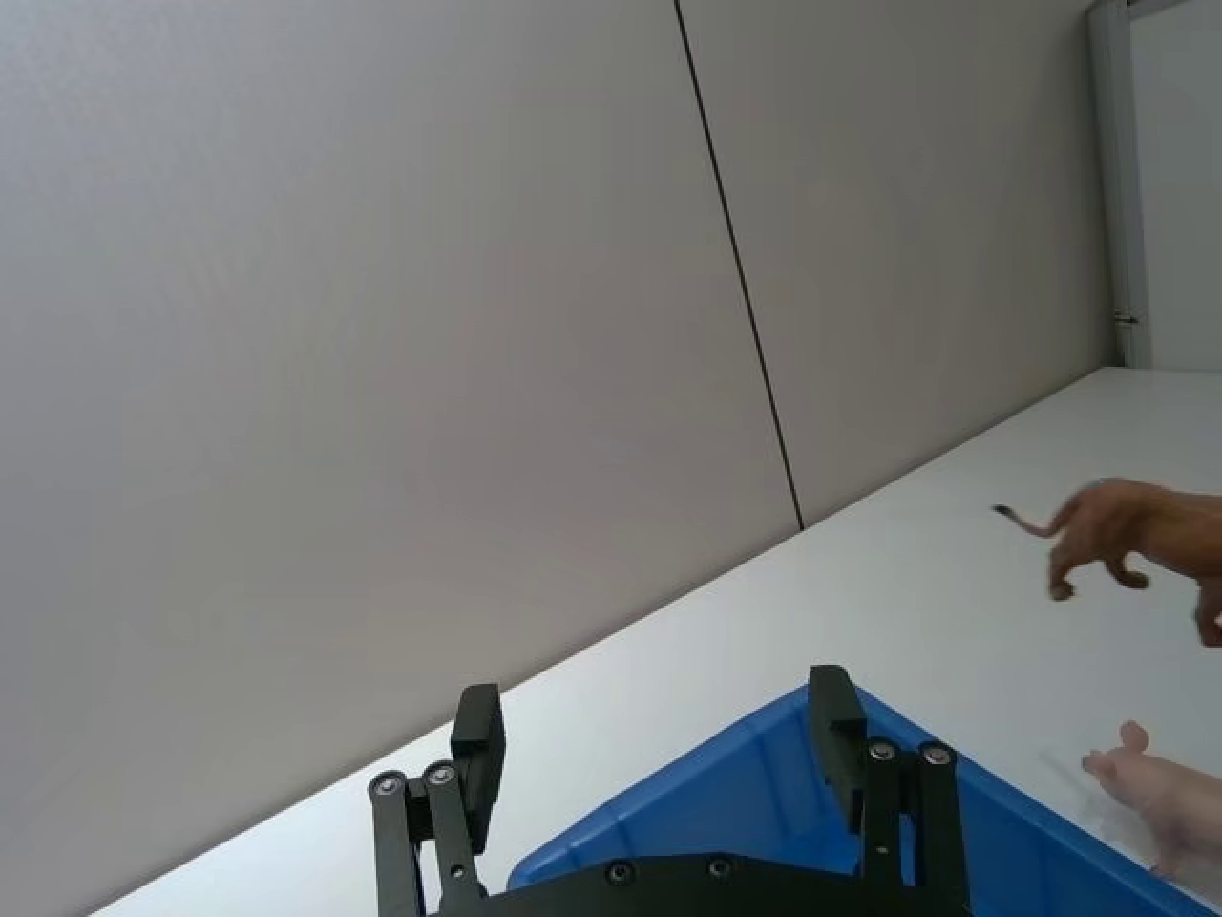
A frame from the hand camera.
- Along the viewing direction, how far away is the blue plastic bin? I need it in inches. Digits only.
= 13.3
